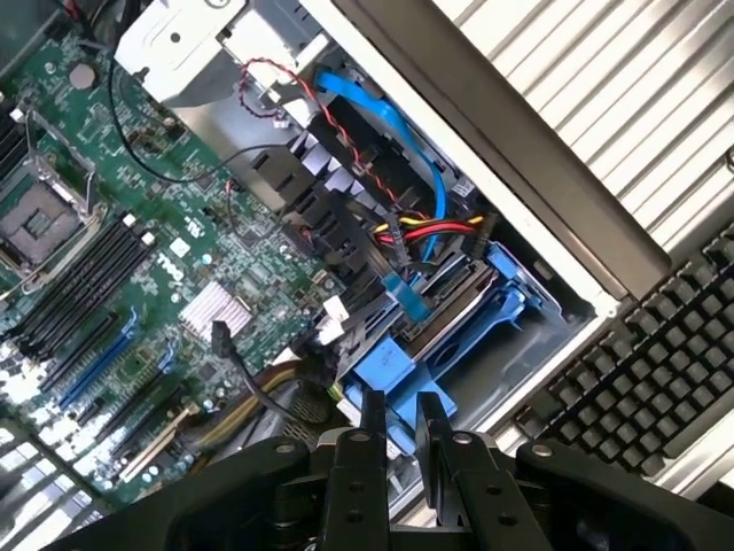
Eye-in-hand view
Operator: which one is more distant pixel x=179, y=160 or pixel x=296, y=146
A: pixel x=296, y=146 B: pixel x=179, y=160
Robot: B
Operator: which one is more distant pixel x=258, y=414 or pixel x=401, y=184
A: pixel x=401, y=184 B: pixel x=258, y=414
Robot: B
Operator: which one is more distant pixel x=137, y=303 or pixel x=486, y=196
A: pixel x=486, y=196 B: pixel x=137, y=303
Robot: B
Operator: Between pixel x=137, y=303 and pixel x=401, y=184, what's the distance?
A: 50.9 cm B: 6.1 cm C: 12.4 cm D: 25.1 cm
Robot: D
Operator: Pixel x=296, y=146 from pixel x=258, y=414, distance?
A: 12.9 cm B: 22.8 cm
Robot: B
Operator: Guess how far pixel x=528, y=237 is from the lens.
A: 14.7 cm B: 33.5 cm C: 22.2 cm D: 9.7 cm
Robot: C
